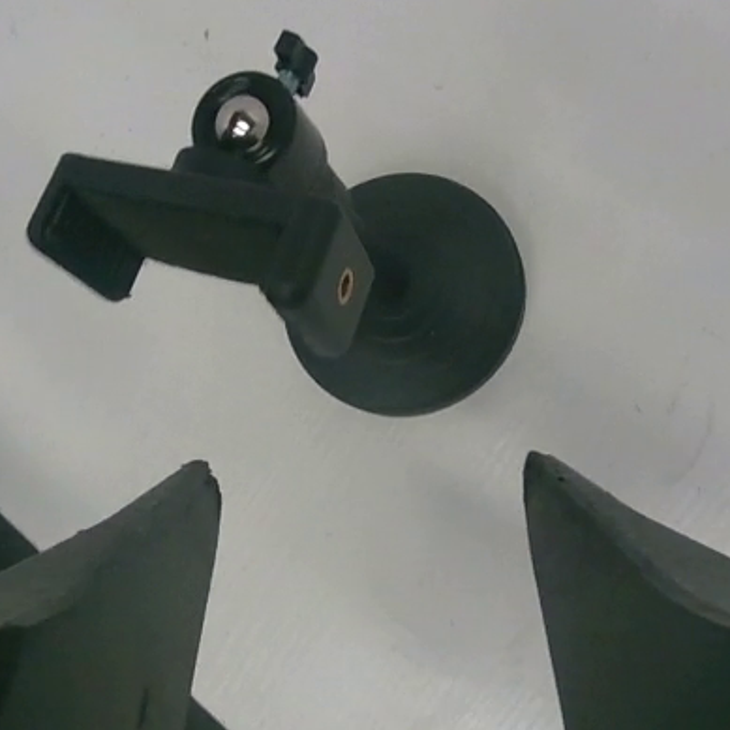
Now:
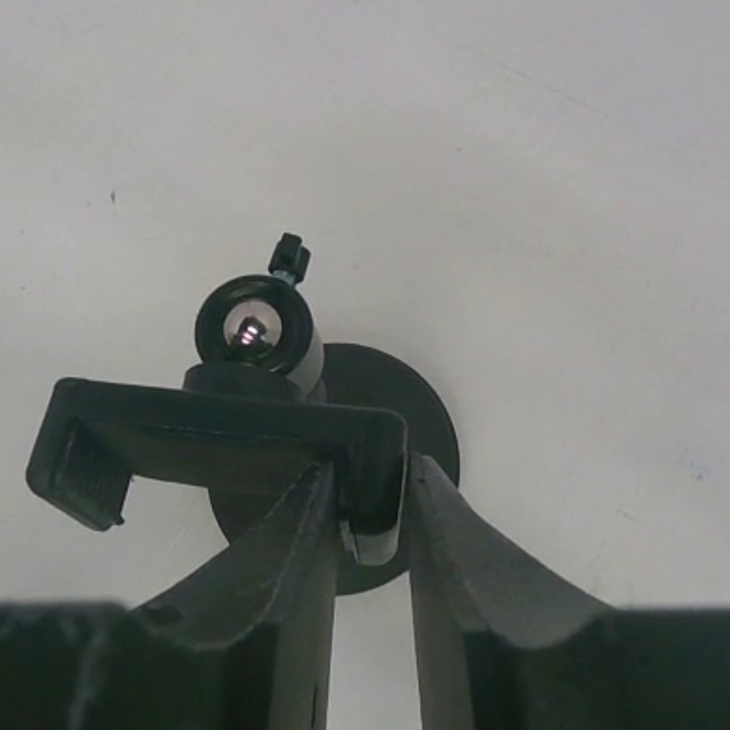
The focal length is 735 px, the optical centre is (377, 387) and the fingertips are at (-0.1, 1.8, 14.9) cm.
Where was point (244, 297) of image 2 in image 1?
[237, 92]
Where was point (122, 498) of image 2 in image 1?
[133, 277]
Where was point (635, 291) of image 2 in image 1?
out of view
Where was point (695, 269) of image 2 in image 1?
out of view
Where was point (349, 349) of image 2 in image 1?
[420, 179]
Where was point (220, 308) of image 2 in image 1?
[214, 102]
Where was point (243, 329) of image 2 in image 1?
[233, 123]
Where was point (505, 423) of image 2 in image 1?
[577, 248]
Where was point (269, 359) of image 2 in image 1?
[256, 152]
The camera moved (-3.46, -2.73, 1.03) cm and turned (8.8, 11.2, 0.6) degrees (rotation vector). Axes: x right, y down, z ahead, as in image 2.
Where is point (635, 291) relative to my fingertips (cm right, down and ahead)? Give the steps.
In image 1: out of view, so can't triangulate
Estimated depth ≈ 34.9 cm
Right of the camera = (x - centre x) · depth / focal length = (635 - 377) · 34.9 / 735 = 12.3 cm
Down from the camera = (y - centre y) · depth / focal length = (291 - 387) · 34.9 / 735 = -4.6 cm
From the fingertips = (right, down, depth) - fingertips = (12.3, -4.6, 34.9) - (-0.1, 1.8, 14.9) = (12.4, -6.4, 20.0) cm
Between the fingers? no
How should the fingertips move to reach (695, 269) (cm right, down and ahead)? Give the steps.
In image 1: out of view, so can't triangulate
Estimated depth ≈ 35.1 cm
Right of the camera = (x - centre x) · depth / focal length = (695 - 377) · 35.1 / 735 = 15.2 cm
Down from the camera = (y - centre y) · depth / focal length = (269 - 387) · 35.1 / 735 = -5.6 cm
From the fingertips = (right, down, depth) - fingertips = (15.2, -5.6, 35.1) - (-0.1, 1.8, 14.9) = (15.3, -7.4, 20.2) cm
Between the fingers? no
